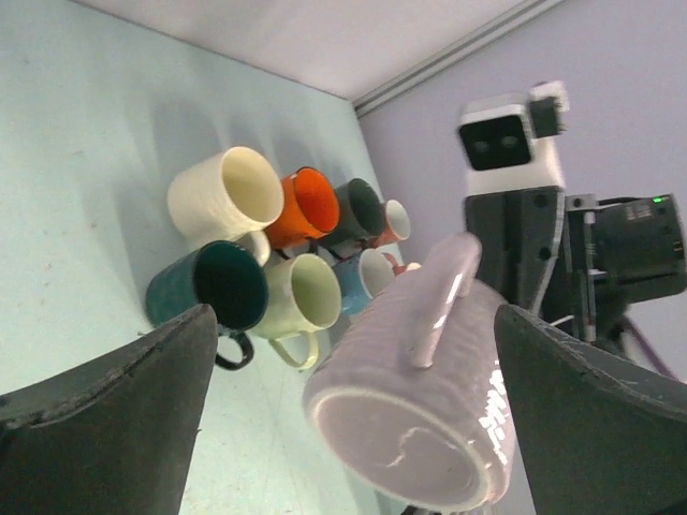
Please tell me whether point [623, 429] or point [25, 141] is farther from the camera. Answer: point [25, 141]
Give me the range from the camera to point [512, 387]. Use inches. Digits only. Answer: 5.0
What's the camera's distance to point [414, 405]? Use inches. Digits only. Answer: 7.0
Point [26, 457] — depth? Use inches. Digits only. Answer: 2.7
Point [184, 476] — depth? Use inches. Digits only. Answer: 4.7
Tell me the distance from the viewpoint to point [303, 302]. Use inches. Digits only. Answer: 21.9
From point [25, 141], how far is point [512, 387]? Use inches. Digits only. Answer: 17.9
